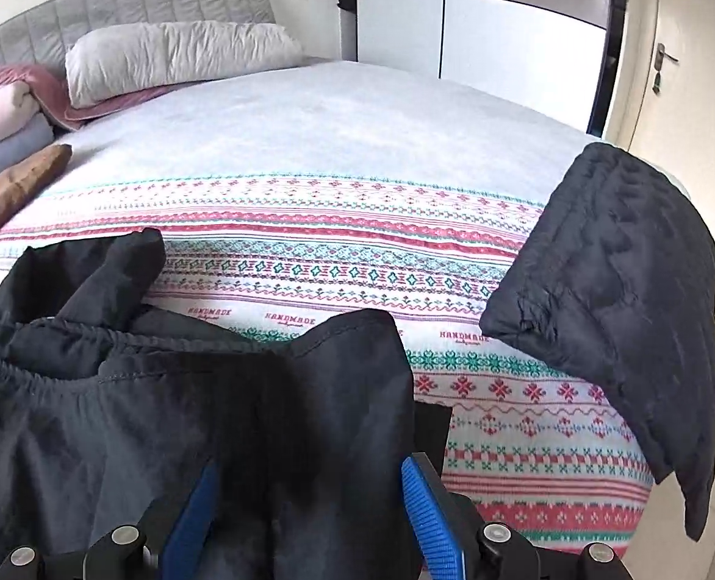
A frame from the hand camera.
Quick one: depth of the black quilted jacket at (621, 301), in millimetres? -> Around 240 mm.
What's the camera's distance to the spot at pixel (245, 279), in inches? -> 12.7 in or so.
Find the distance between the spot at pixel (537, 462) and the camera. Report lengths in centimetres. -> Approximately 19.9 cm.
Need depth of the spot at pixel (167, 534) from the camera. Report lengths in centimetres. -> Looks like 6.1 cm.
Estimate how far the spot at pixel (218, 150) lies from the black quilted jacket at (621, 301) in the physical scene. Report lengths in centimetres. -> 62.5 cm or so.
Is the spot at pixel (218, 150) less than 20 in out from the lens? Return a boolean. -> False
